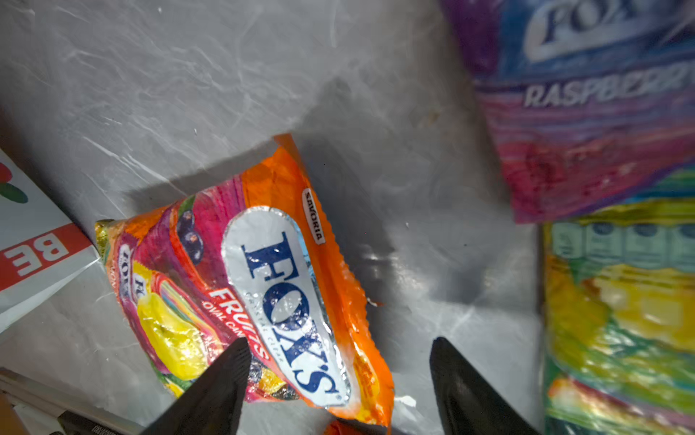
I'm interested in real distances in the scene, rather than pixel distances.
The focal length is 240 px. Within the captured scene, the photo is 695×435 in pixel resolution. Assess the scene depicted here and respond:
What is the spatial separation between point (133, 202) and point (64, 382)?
33.6 centimetres

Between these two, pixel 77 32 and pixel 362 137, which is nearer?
pixel 362 137

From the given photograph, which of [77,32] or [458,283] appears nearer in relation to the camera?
[458,283]

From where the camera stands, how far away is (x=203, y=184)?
13.9 cm

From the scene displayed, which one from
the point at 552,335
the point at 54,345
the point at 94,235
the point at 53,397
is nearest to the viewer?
the point at 552,335

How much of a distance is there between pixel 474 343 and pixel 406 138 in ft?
0.307

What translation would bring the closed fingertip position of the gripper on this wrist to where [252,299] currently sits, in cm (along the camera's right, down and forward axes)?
(-3.3, -1.7, 0.3)

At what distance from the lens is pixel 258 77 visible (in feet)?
0.361

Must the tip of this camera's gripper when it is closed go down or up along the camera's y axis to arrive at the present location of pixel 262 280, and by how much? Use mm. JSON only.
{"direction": "up", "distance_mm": 25}

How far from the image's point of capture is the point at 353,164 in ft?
0.353

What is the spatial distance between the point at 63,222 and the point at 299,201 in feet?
0.710

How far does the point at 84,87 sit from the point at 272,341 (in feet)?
0.592

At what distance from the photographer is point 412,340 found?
0.407 feet

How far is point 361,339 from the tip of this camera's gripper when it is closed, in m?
0.013

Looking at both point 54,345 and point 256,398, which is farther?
point 54,345

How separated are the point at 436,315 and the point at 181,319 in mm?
123

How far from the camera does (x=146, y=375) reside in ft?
0.760

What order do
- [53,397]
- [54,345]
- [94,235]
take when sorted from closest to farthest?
[94,235], [54,345], [53,397]

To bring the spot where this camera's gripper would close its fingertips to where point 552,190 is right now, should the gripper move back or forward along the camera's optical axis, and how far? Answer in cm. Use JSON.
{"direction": "back", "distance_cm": 2.3}

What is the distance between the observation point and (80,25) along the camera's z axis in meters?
0.134

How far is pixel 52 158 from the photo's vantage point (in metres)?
0.179

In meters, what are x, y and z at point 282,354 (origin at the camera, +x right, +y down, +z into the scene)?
(-0.024, 0.056, 0.102)

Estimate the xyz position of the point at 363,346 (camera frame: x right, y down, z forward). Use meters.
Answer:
(0.010, 0.053, 0.103)

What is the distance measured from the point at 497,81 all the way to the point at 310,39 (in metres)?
0.072

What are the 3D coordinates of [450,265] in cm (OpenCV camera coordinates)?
(4.9, 2.3, 10.7)

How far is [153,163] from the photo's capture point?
5.77 inches

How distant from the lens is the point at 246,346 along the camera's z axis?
88 mm
